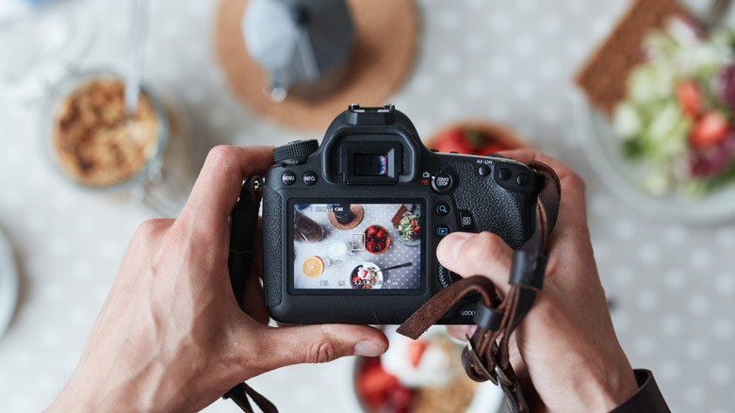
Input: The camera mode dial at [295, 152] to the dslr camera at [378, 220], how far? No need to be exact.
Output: 6 cm
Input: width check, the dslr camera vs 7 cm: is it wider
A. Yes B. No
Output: A.
